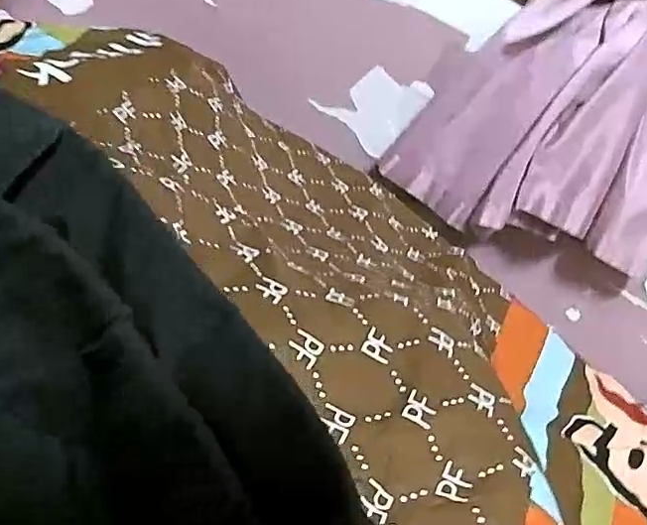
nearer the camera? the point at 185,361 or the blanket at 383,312 the point at 185,361
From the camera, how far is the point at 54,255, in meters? 0.109 meters
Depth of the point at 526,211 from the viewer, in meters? 0.978 meters
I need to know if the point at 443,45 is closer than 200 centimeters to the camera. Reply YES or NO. YES
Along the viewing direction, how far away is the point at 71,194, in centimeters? 12.0 centimeters
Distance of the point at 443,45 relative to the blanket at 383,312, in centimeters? 66.1 centimeters
